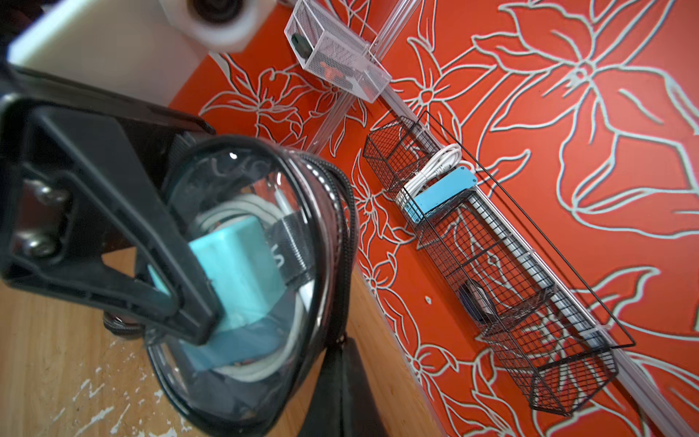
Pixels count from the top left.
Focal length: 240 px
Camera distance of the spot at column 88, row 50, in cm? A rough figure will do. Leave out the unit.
9
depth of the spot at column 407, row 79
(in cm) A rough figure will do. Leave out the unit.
70
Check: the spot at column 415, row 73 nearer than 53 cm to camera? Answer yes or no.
No
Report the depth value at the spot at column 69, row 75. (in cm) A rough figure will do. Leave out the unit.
9
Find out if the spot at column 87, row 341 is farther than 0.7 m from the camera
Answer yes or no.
No
